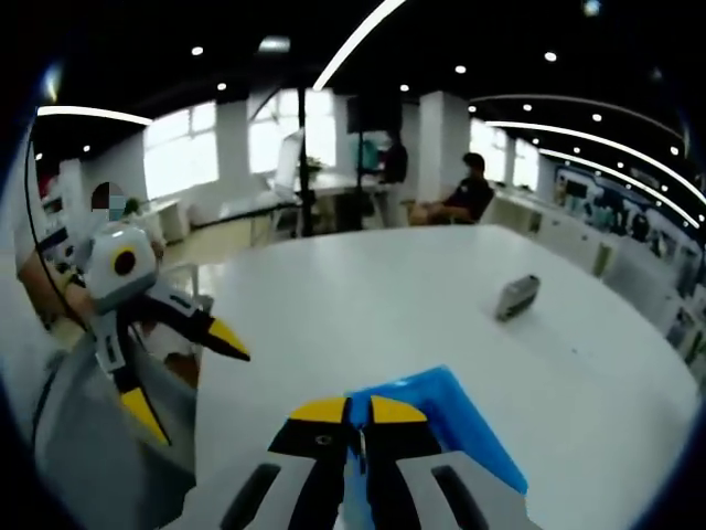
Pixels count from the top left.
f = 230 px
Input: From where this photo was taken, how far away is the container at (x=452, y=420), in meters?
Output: Close to 0.199 m.
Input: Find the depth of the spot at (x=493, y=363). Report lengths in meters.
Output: Roughly 0.285 m from the viewpoint.
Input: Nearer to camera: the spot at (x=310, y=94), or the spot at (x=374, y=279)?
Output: Closer: the spot at (x=374, y=279)
